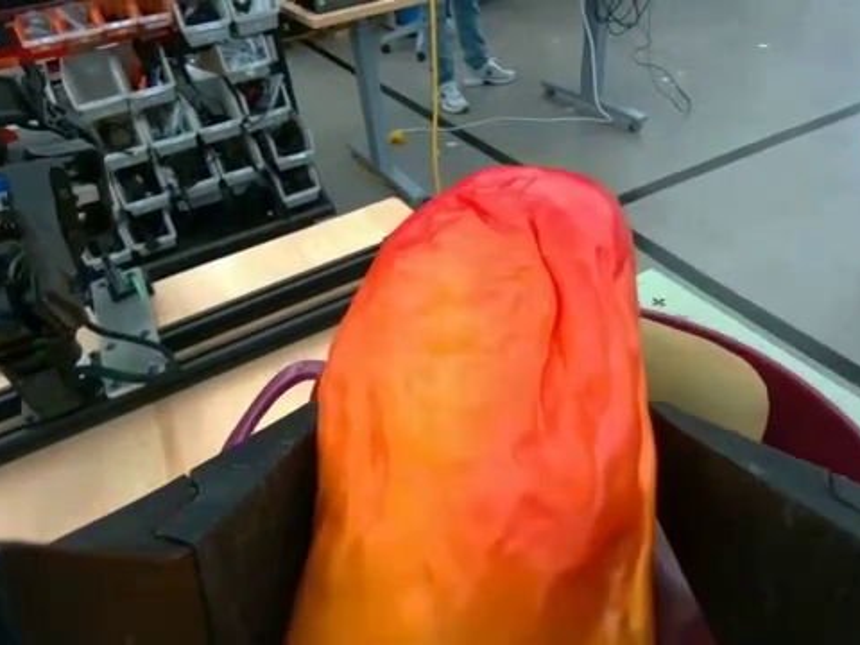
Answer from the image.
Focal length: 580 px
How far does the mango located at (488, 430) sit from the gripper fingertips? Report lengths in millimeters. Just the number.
28
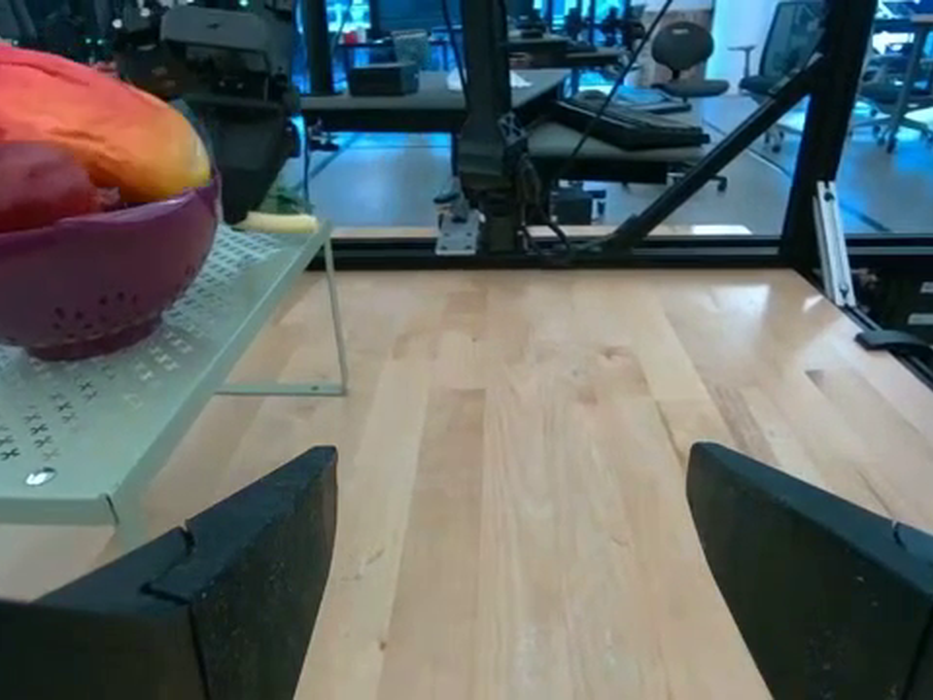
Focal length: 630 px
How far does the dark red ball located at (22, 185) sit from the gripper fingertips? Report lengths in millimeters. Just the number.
213
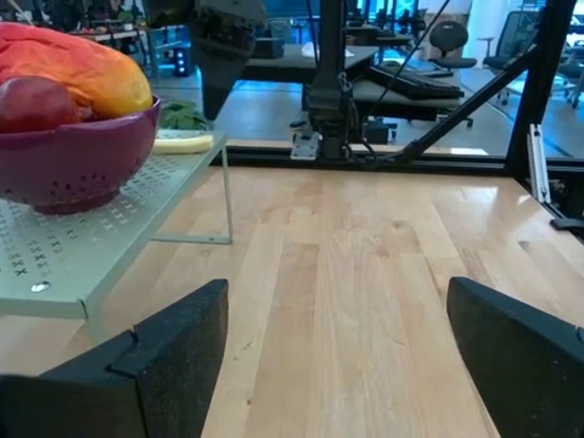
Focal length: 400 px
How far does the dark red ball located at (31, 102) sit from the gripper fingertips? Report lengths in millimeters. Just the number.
212
